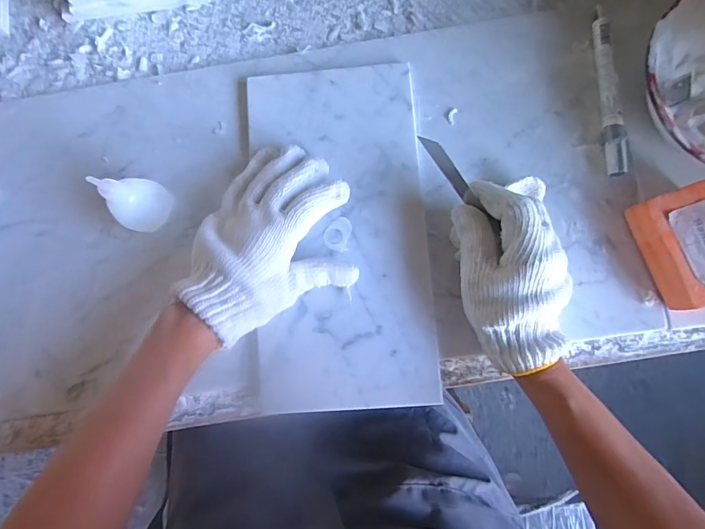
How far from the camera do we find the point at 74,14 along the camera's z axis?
39.8cm

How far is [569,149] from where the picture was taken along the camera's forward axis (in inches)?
14.72

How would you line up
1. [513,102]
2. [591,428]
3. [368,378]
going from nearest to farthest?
[591,428], [368,378], [513,102]

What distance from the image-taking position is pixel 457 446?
435 millimetres

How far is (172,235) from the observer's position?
0.37 metres

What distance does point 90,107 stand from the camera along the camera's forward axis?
1.267 feet

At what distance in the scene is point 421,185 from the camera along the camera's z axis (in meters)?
0.36

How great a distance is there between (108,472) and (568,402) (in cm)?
31.2

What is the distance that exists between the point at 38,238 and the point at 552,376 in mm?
455

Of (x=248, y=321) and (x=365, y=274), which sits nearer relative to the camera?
(x=248, y=321)

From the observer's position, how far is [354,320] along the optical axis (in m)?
0.34

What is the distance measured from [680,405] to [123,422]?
1.36m

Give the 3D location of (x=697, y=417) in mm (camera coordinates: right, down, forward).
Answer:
(914, 406, 1108)

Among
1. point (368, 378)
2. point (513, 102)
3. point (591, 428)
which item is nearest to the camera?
point (591, 428)

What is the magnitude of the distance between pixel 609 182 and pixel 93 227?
473 mm

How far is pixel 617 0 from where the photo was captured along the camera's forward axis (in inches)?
15.42

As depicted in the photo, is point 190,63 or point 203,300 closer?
point 203,300

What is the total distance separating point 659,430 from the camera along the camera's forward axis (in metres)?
1.11

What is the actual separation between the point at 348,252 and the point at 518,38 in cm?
26.1

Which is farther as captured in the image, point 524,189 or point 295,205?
point 524,189

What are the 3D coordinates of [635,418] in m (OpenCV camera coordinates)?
(0.766, 0.419, 1.127)

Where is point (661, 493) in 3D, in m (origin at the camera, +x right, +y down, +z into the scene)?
(0.191, 0.142, 0.257)

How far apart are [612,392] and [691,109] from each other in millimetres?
1034
